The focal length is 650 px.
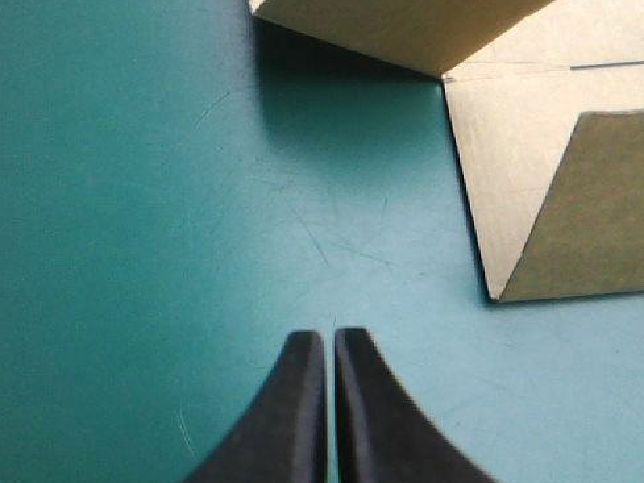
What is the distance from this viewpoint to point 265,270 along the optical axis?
0.26 metres

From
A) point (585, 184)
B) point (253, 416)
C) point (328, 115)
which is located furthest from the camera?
point (328, 115)

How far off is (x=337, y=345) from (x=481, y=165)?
0.613ft

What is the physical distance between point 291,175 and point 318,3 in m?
0.07

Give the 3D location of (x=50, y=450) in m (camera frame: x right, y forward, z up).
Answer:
(-0.097, 0.241, -0.075)

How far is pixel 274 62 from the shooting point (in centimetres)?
29.0

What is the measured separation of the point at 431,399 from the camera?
0.25m

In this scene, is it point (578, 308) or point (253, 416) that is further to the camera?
point (578, 308)

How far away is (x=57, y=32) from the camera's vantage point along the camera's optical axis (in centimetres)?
29.3

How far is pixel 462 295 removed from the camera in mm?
260

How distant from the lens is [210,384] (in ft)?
0.81

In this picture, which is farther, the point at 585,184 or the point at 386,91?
the point at 386,91

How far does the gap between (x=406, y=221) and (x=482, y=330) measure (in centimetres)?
5.3

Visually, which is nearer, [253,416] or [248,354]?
[253,416]

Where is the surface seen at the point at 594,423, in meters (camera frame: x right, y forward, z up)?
(0.100, 0.245, -0.067)

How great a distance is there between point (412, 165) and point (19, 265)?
0.541ft

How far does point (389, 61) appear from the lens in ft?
0.91

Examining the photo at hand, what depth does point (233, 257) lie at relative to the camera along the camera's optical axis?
10.36 inches

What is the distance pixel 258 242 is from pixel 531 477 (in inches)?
5.25

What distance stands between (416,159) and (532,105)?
5.9cm

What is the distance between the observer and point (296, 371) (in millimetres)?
99

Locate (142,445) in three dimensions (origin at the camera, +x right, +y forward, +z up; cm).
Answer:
(-6.5, 24.2, -7.4)

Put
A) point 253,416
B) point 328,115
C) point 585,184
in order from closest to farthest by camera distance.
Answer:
point 253,416
point 585,184
point 328,115
